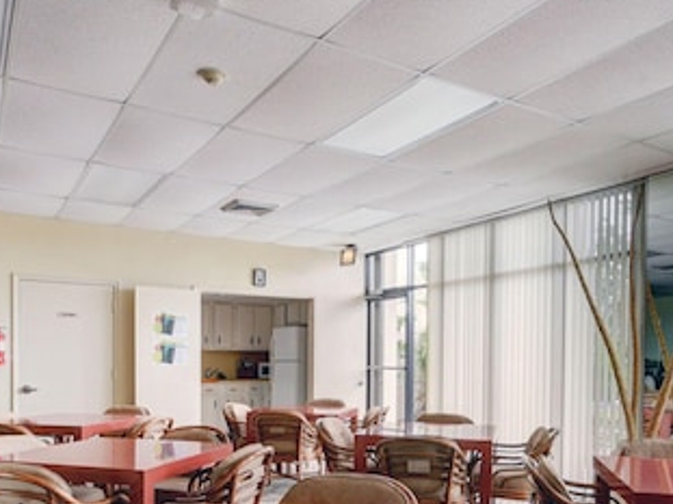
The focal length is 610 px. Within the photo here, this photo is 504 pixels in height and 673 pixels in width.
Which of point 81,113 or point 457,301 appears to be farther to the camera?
point 457,301

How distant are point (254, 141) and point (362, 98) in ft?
3.50

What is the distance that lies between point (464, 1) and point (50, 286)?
19.0ft

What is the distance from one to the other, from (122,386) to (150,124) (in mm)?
4031

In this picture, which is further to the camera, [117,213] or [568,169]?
[117,213]

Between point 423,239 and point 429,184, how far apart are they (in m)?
2.38

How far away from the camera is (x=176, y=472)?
2.85 metres

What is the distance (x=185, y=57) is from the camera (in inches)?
129

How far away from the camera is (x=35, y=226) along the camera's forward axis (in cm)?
691

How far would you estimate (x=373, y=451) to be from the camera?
3950 mm

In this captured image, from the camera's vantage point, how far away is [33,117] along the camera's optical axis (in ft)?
13.4

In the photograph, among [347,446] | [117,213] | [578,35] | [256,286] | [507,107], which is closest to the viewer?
[578,35]

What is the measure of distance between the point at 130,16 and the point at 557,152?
3.08 m

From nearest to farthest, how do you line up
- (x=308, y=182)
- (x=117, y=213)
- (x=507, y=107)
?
(x=507, y=107), (x=308, y=182), (x=117, y=213)

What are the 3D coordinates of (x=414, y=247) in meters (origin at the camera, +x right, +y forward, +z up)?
(1.04, 8.13, 0.02)

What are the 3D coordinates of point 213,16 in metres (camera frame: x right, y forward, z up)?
(-0.55, 2.90, 1.03)

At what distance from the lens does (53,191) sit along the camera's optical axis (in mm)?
5884

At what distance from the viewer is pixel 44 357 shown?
6770 mm

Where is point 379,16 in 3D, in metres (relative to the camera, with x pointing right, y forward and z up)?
(0.20, 2.87, 1.03)

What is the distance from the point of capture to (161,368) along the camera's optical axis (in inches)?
283

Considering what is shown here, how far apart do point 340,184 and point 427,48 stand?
2.51 metres

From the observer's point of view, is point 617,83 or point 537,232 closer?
point 617,83

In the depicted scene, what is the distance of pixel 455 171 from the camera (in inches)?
203
